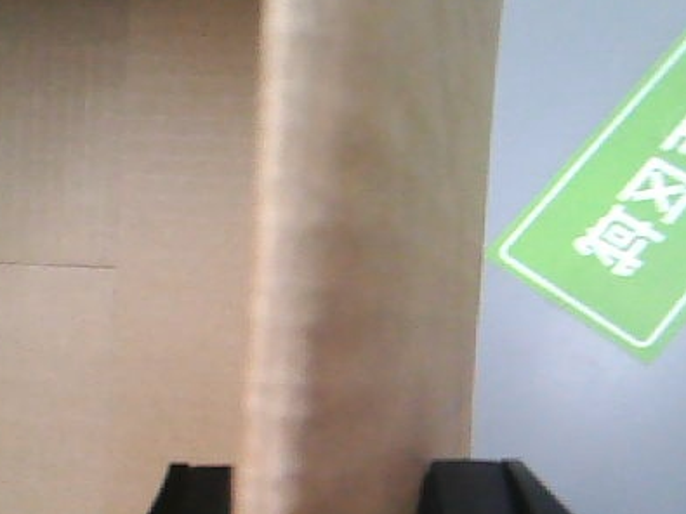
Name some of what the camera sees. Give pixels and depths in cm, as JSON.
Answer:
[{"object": "box", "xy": [370, 158], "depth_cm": 8.2}]

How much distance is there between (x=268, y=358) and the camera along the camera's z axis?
71mm

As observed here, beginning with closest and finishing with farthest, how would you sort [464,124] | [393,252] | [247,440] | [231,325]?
[247,440] < [393,252] < [464,124] < [231,325]

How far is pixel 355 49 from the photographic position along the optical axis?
0.08 metres

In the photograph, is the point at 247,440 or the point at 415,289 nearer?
the point at 247,440

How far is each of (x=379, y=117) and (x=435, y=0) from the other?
34mm

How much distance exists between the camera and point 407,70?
0.314 ft

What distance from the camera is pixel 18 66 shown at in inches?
13.90

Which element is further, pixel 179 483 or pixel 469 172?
pixel 469 172

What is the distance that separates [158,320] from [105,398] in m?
0.04

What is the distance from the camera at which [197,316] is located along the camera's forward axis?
1.064 feet

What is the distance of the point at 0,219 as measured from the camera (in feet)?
1.16

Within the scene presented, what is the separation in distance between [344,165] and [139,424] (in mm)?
272

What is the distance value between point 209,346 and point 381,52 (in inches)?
9.86

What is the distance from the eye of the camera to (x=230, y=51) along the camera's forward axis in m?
0.32

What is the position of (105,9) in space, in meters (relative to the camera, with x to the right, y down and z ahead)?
(-0.093, -0.097, 0.341)

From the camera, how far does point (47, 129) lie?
34.8 cm

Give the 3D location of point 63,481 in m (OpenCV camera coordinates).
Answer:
(-0.109, 0.088, 0.332)
